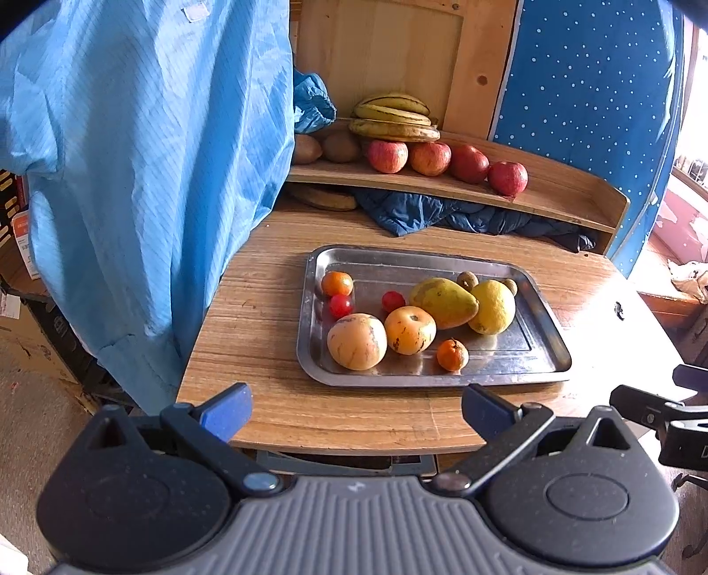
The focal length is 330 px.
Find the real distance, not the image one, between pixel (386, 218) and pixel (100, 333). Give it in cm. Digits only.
45.9
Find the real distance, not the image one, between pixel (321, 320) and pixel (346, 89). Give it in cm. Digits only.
39.9
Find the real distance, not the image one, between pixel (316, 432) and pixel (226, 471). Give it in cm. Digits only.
18.7
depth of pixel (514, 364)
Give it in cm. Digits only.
31.3
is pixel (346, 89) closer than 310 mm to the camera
nope
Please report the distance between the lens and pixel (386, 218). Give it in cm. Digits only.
47.6
